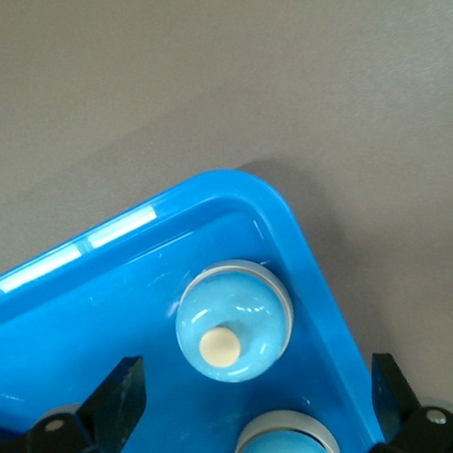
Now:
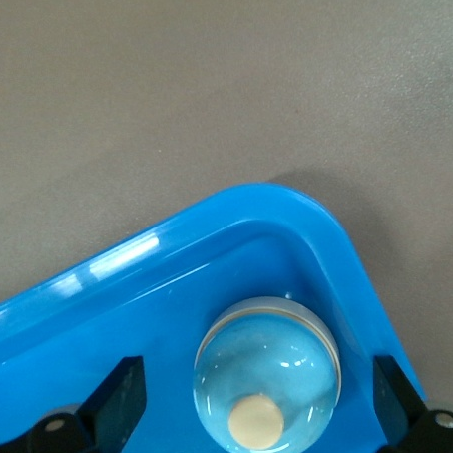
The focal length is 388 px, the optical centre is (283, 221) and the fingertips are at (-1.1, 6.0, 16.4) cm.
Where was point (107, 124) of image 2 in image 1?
[110, 121]
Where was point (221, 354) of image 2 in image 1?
[196, 300]
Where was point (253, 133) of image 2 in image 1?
[224, 130]
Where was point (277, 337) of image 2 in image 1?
[240, 288]
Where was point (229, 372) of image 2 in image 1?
[202, 313]
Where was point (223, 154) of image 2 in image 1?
[200, 146]
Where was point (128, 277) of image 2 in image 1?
[126, 241]
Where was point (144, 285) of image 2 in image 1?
[138, 250]
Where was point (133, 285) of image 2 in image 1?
[129, 250]
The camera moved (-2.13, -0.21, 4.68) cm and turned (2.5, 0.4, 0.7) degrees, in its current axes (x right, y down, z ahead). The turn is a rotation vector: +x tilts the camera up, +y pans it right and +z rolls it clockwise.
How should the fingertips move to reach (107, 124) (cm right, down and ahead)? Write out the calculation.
Match in image 1: (110, 121)
Lens distortion: small
Corrected for the turn = (110, 121) rotated by (-2.5, -0.4, -0.7) degrees = (107, 141)
Shift in y = 141 - 124 = 17 px
Pixels from centre = 141 - 221 = -80 px
Depth = (focal length * move down - pixels from centre * move ahead) / shift = (388 * (-0.21) - (-80) * 4.68) / 17 = (-81.48 - (-374.4)) / 17 = 292.92 / 17 = 17.2 cm
Right of the camera = (x - centre x) * depth / focal length = (107 - 283) * 17.2 / 388 = -7.8 cm
Down from the camera = (y - centre y) * depth / focal length = (124 - 221) * 17.2 / 388 = -4.3 cm
From the fingertips = (right, down, depth) - fingertips = (-7.8, -4.3, 17.2) - (-1.1, 6.0, 16.4) = (-6.7, -10.3, 0.8) cm
Would closing now pinch that exact spot? no
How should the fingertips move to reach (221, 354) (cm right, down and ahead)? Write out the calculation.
Match in image 1: (196, 300)
Lens distortion: small
Corrected for the turn = (196, 300) rotated by (-2.5, -0.4, -0.7) degrees = (193, 319)
Shift in y = 319 - 354 = -35 px
Pixels from centre = 319 - 221 = 98 px
Depth = (focal length * move down - pixels from centre * move ahead) / shift = (388 * (-0.21) - 98 * 4.68) / (-35) = (-81.48 - 458.64) / (-35) = -540.12 / (-35) = 15.4 cm
Right of the camera = (x - centre x) * depth / focal length = (221 - 283) * 15.4 / 388 = -2.5 cm
Down from the camera = (y - centre y) * depth / focal length = (354 - 221) * 15.4 / 388 = 5.3 cm
From the fingertips = (right, down, depth) - fingertips = (-2.5, 5.3, 15.4) - (-1.1, 6.0, 16.4) = (-1.4, -0.7, -1.0) cm
Would closing now pinch that exact spot? yes
